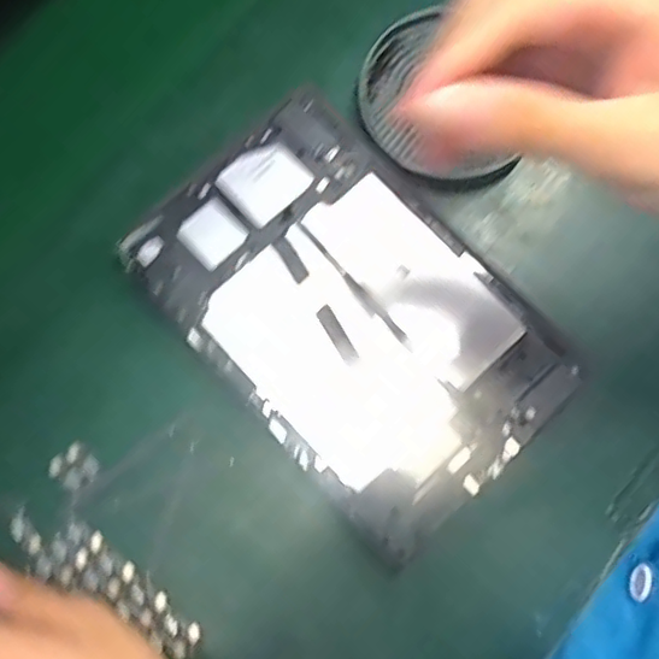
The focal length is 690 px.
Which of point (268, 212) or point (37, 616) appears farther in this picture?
point (268, 212)

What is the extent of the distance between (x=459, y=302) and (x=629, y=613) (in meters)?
0.199

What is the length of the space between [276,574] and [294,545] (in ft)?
0.063

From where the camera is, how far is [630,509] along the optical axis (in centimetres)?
40.0

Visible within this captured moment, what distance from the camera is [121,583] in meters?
0.390

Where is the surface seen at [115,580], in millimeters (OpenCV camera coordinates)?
(-121, 142, 390)

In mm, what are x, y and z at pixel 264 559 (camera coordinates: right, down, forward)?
(-37, 133, 396)

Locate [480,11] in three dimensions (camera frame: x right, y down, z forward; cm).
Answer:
(5.1, -10.7, 23.6)

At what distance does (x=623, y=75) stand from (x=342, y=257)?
208mm

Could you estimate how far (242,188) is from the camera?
41.7cm

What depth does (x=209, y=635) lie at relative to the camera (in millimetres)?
387

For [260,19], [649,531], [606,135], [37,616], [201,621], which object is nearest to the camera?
[606,135]

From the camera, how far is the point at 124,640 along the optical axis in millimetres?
350

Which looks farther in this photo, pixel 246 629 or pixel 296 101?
pixel 296 101

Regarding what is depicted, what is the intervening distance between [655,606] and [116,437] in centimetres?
31.6

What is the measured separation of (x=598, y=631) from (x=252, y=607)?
0.203 meters

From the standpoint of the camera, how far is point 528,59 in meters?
0.225

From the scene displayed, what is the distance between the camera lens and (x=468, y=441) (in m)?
0.381

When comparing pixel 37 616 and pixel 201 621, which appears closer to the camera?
pixel 37 616

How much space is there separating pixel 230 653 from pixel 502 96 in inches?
12.71

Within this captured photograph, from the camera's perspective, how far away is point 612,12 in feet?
0.703

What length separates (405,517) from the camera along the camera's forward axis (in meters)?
0.373

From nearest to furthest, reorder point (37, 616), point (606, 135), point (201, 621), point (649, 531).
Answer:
point (606, 135) → point (37, 616) → point (201, 621) → point (649, 531)
